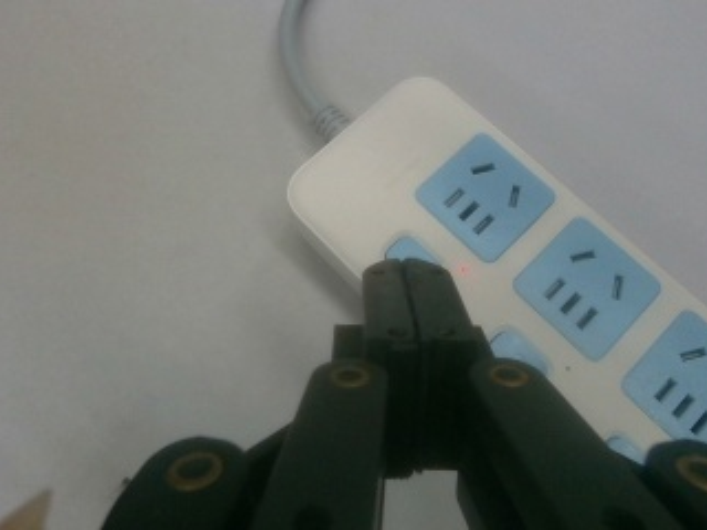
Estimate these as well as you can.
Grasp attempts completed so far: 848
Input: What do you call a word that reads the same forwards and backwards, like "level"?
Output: A word that reads the same in both directions is called a palindrome.
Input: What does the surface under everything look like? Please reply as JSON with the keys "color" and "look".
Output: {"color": "light grey", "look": "plain and smooth"}
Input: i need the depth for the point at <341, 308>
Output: 17.8 centimeters.
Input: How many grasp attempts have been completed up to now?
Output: So far, 848 grasp attempts have been completed.
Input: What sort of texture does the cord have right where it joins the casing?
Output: The cord has a ridged, ribbed sleeve where it joins the casing.
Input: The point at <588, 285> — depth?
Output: I'd estimate 14.6 centimeters.
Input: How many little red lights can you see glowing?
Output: There is one small red light glowing.
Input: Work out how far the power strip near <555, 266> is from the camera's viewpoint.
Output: Approximately 14.8 centimeters.
